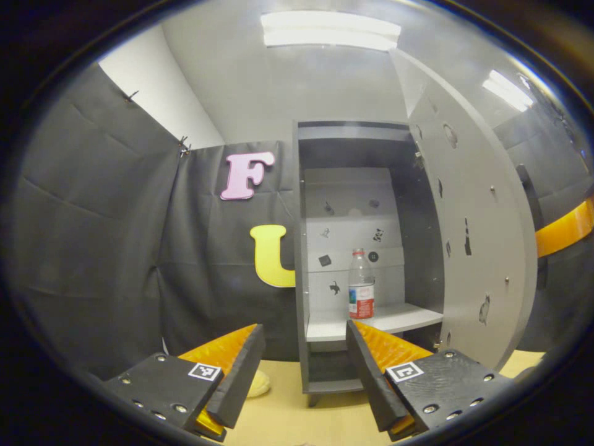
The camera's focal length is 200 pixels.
Query: Point to a smooth grey shelf. Return JSON.
Result: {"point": [381, 318]}
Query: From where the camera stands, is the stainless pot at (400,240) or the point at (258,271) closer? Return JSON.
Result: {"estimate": null}
